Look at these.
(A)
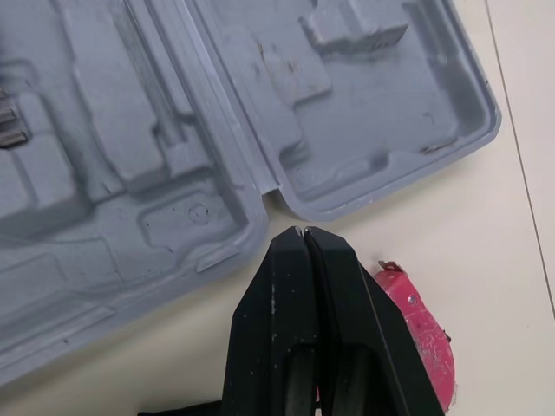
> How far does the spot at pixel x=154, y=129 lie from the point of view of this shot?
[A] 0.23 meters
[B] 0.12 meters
B
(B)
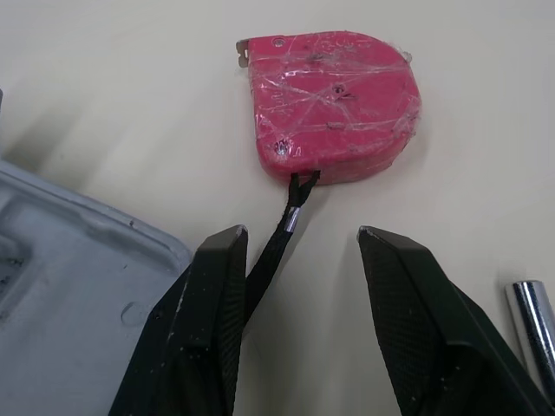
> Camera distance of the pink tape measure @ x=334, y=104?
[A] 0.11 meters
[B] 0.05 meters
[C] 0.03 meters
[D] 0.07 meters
A
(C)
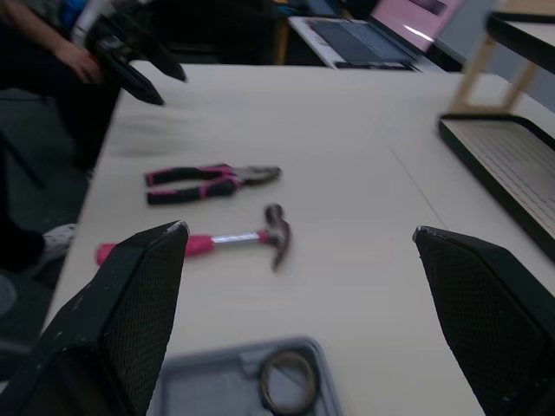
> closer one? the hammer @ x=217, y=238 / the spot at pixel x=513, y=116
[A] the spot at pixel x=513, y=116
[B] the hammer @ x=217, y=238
B
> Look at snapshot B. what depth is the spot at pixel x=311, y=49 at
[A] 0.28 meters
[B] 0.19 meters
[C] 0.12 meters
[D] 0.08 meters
C
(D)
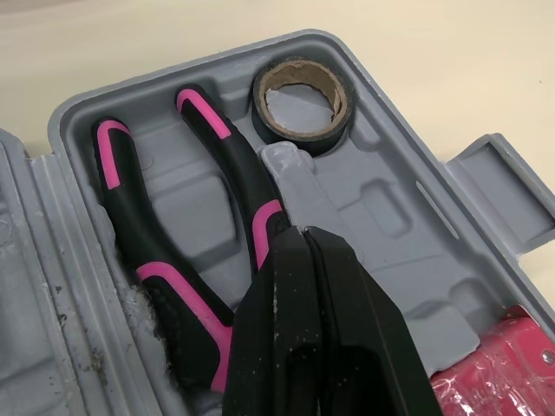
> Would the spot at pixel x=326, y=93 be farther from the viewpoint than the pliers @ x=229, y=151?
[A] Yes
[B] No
A
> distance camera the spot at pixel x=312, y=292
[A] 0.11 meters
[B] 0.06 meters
B
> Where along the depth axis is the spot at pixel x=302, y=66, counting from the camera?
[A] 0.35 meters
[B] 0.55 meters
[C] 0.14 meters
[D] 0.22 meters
C
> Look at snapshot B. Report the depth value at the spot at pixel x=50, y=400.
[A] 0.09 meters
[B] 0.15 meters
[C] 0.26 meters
A
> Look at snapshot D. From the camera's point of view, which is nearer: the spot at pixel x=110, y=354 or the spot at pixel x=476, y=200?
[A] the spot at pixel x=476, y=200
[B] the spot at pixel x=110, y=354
B
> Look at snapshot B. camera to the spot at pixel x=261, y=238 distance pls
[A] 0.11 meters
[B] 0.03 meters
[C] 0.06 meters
A
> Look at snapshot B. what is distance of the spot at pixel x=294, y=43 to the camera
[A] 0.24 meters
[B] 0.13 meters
B
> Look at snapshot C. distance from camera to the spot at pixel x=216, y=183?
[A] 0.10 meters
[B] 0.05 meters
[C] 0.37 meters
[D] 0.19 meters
C
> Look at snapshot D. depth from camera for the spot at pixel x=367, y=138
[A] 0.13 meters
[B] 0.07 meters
A
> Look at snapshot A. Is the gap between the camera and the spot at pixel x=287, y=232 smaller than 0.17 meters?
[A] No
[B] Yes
B
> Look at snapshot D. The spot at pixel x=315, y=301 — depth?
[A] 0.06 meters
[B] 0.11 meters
A
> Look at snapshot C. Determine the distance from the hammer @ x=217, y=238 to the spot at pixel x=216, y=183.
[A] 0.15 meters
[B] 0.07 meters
B
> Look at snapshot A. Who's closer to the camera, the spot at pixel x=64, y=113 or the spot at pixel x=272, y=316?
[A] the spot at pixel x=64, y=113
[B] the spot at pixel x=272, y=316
B
